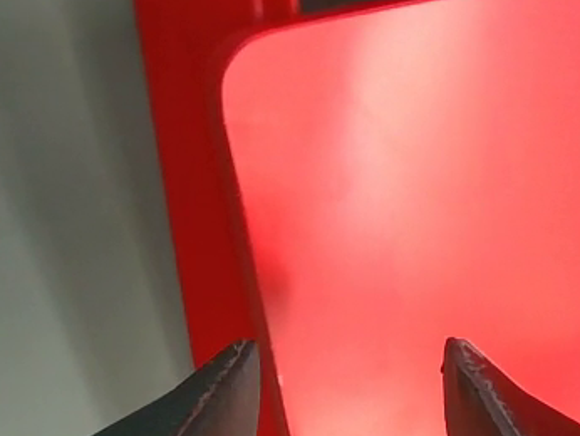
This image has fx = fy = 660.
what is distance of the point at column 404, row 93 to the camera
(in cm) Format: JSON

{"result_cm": 14.6}

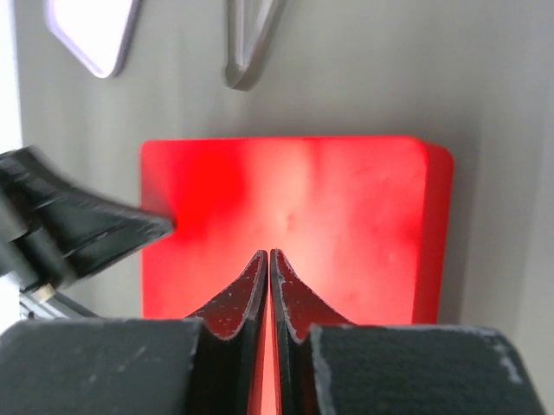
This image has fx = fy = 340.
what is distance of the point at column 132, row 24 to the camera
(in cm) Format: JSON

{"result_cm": 40.2}

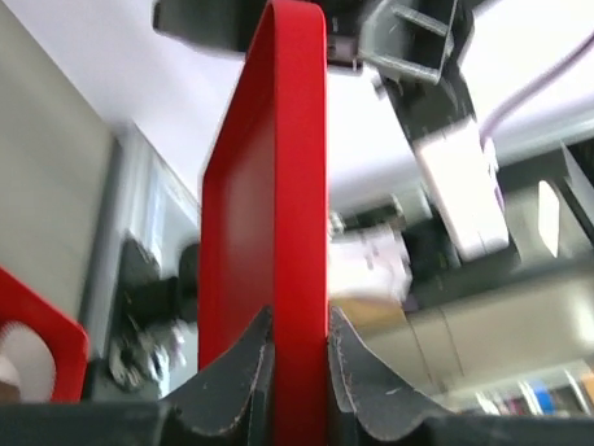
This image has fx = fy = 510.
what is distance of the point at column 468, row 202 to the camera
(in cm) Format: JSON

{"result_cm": 48.5}

